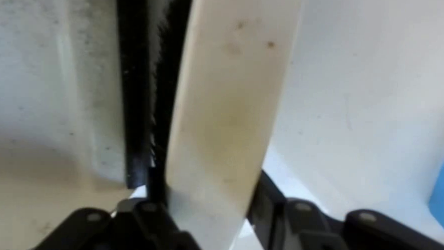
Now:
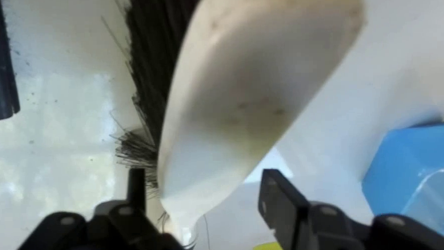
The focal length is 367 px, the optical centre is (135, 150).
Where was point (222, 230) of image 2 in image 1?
out of view
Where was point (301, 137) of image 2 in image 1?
[373, 171]
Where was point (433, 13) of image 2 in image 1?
out of view
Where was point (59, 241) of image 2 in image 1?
on the gripper
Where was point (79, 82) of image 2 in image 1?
hidden
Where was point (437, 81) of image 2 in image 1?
out of view
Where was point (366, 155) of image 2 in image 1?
[428, 180]
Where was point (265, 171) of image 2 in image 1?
moved
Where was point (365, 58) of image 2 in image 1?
[419, 103]
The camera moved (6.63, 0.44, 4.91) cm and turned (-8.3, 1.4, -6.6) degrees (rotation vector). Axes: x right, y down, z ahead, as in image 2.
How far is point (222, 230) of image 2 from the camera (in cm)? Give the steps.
Match in image 1: out of view, so can't triangulate
Estimated depth ~ 29.9 cm
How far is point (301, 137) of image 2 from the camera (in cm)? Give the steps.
Match in image 1: (373, 171)
Lens distortion: small
Corrected for the turn = (373, 171) rotated by (8.3, -1.4, 6.6) degrees = (359, 144)
Shift in x = 359 - 301 = 58 px
Pixels from centre = 359 - 135 = 224 px
Depth = (focal length * move right - pixels from centre * move ahead) / shift = (367 * 6.63 - 224 * 4.91) / 58 = (2433.21 - 1099.84) / 58 = 1333.37 / 58 = 23.0 cm
